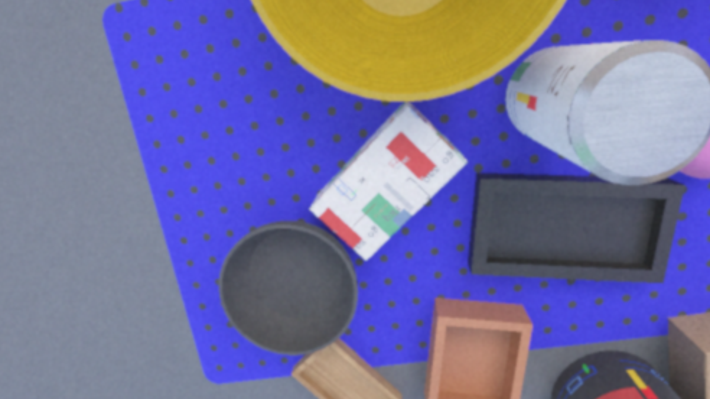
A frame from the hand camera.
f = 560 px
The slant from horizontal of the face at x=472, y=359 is 0 deg.
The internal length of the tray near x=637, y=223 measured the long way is 0.098 metres.
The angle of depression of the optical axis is 76 deg.
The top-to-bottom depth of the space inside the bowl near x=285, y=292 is 0.031 metres.
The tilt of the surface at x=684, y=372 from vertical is 0 deg.
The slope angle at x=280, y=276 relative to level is 0 deg.
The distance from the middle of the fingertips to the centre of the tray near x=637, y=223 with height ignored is 0.132 metres.
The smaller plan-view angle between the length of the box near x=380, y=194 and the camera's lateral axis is 47 deg.
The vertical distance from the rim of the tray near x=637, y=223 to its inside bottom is 0.012 metres.
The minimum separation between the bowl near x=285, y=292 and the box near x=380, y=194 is 0.006 metres.
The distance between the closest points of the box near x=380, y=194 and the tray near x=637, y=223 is 0.017 metres.
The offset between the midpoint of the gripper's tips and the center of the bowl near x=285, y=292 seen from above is 0.071 metres.
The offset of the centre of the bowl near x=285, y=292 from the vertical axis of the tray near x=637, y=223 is 0.177 metres.
